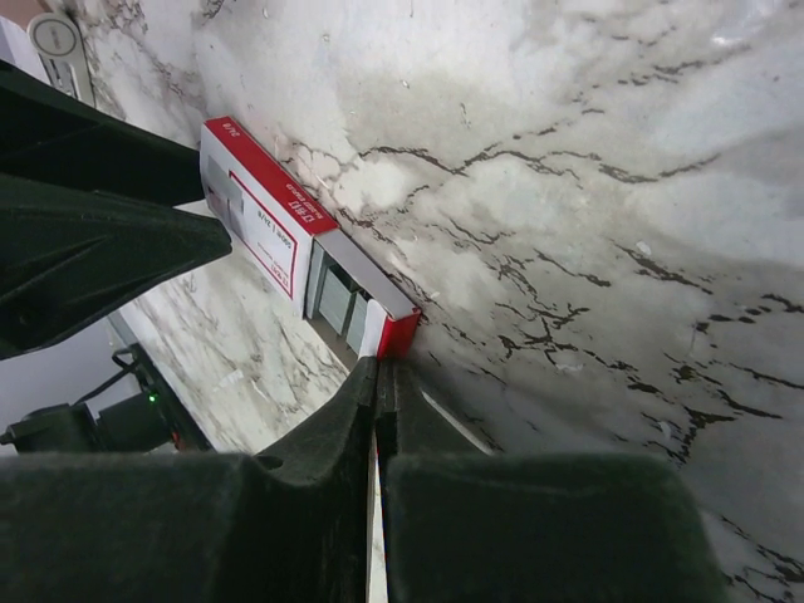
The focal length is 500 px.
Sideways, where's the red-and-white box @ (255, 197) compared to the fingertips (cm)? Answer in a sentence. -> Lining my fingers up with the red-and-white box takes a sideways move of 4.1 centimeters left.
